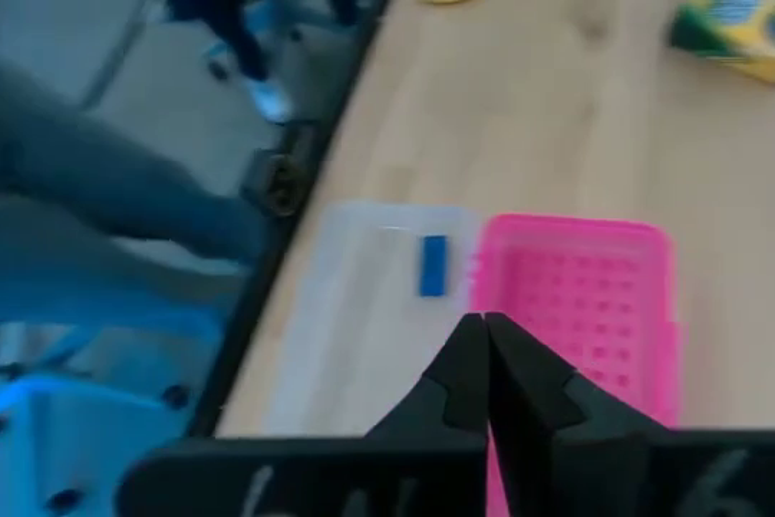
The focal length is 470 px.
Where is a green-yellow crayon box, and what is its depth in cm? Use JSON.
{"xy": [751, 33], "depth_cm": 36.8}
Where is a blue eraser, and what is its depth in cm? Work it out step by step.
Pixel: (434, 266)
Endpoints: (432, 297), (436, 235)
Apparent span = √((436 − 432)² + (297 − 235)²) = 62 px
Real span ≈ 5.1 cm
Depth = focal length × real span ÷ apparent span = 470 × 5.1 ÷ 62 = 38.7 cm
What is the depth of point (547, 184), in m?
0.390
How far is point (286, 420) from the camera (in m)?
0.366
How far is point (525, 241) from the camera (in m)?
0.375
